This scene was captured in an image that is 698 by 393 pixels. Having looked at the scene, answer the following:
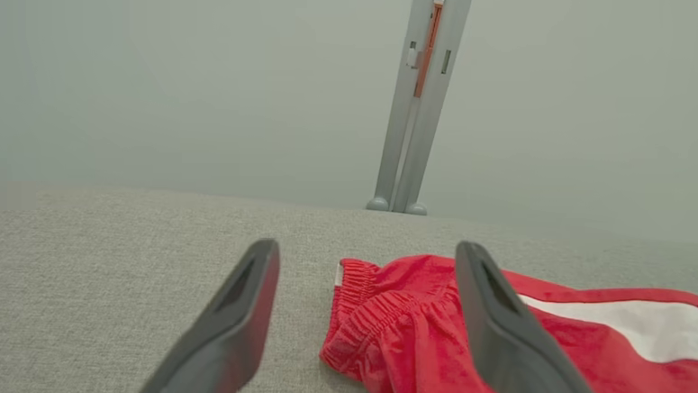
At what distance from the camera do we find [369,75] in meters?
0.701

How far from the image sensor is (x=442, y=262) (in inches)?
12.16

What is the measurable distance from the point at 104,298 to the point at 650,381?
0.307 m

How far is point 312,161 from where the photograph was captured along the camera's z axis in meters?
0.753

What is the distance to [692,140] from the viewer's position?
0.796 meters

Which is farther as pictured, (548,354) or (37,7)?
(37,7)

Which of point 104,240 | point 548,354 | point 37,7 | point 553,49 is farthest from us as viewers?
point 553,49

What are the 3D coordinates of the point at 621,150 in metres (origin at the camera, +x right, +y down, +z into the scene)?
(0.493, -0.083, 0.792)

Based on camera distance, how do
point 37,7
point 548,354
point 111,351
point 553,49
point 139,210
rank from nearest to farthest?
point 548,354
point 111,351
point 139,210
point 37,7
point 553,49

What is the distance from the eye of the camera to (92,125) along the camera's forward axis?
688 millimetres

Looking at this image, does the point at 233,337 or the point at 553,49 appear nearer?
the point at 233,337

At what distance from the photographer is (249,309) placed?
0.268ft

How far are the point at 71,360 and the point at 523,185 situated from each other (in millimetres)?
747

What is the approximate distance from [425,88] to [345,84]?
0.416ft

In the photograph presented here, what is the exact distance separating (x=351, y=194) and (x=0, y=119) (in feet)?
1.837

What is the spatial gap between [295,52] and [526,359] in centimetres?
65.7

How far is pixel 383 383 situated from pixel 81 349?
6.58 inches

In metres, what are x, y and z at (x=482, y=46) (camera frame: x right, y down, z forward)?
(0.204, -0.229, 0.687)

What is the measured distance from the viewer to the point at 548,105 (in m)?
0.739

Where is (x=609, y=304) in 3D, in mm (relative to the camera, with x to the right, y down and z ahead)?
(151, 62, 248)

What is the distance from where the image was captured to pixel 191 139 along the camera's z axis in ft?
2.344

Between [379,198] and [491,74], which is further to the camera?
[379,198]

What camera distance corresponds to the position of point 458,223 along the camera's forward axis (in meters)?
0.472
